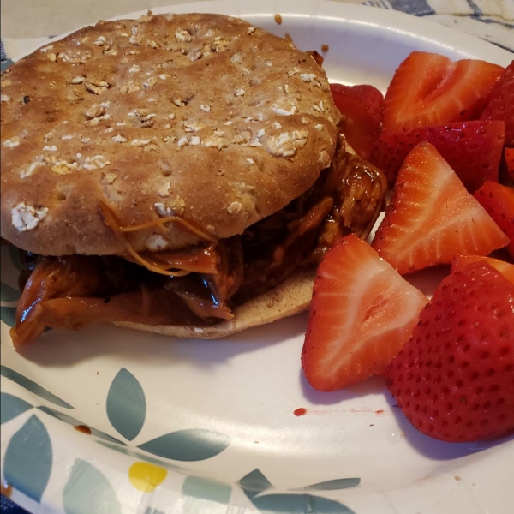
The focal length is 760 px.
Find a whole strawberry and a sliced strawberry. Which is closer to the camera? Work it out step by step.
Whole strawberry: at (460, 360), depth ≈ 19.3 cm
Sliced strawberry: at (356, 316), depth ≈ 22.0 cm
Depths: 19.3 < 22.0
Answer: whole strawberry
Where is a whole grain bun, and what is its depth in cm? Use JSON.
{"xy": [248, 311], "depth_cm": 23.1}
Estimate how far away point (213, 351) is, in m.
0.23
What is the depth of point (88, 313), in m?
0.22
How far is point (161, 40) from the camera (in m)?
0.25
